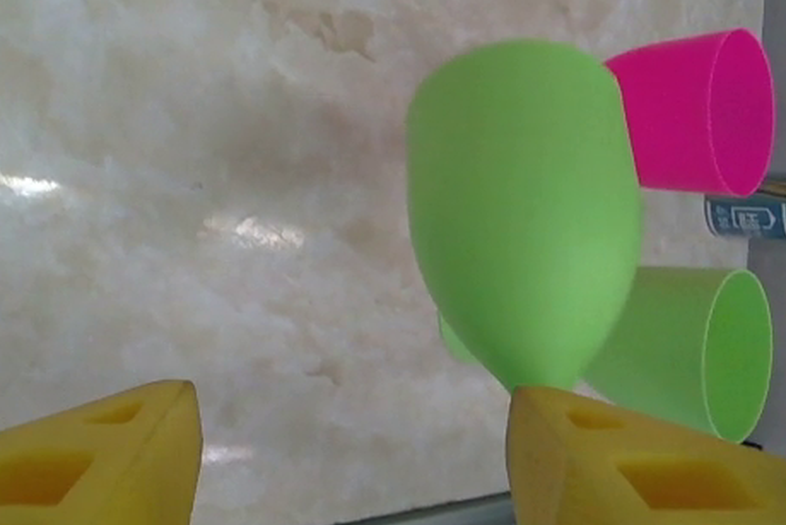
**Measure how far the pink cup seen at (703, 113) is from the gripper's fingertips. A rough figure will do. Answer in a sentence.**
The pink cup seen at (703, 113) sits 27 cm from the gripper's fingertips.

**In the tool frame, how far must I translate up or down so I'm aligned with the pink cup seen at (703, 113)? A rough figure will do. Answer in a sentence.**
In the end effector's frame, the vertical correction needed to align with the pink cup seen at (703, 113) is 4 cm down.

